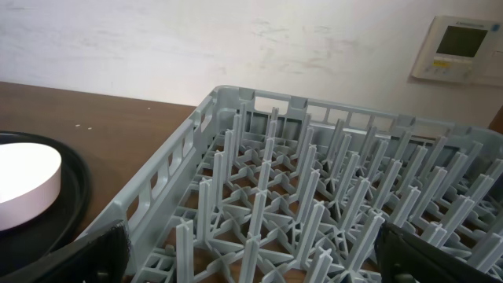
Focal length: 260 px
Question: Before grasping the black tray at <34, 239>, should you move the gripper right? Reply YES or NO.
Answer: NO

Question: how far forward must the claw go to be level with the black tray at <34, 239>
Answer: 12.6 cm

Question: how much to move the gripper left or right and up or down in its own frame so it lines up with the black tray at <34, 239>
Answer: 22.8 cm to the left / 13.4 cm down

